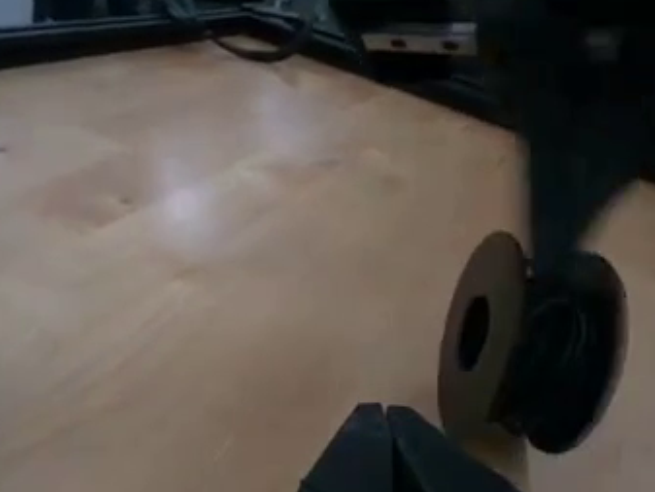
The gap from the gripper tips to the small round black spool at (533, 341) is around 7.7 centimetres.
